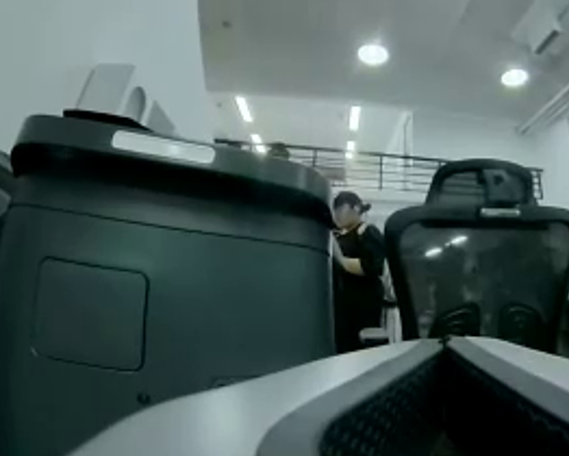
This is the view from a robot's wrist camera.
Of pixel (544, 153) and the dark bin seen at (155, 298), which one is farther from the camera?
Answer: pixel (544, 153)
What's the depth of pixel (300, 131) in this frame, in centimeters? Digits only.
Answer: 645.4
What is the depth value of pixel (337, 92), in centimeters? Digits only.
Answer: 628.0
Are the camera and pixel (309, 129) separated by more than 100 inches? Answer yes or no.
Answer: yes
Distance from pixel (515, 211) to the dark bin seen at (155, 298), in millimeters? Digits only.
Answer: 689
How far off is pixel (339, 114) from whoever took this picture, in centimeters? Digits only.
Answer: 641.7
